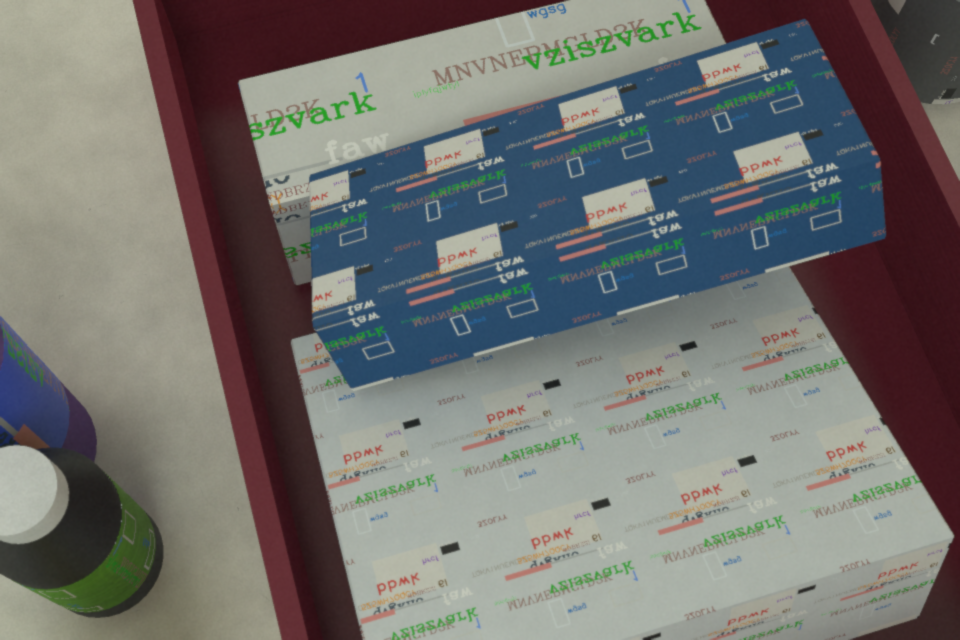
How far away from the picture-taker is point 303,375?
47.1cm

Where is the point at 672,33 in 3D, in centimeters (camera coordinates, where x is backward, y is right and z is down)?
(-52.3, 8.1, -12.1)

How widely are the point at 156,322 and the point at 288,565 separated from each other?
0.161 m

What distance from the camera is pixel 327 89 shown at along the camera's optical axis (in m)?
0.513

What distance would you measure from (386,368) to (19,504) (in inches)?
5.27

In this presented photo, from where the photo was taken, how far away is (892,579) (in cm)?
42.0

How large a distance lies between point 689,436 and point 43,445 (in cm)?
24.1

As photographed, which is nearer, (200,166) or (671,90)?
(671,90)

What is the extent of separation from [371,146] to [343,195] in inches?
1.25

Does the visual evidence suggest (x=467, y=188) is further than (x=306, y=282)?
No

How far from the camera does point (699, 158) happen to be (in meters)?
0.434

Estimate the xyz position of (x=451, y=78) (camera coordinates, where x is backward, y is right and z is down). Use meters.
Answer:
(-0.514, -0.012, -0.100)

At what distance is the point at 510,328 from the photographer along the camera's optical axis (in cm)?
44.8

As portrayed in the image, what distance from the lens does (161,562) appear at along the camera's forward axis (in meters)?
0.507

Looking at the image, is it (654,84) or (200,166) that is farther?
(200,166)

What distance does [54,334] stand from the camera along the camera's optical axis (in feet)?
1.791

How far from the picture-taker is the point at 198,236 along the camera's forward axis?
0.482 m
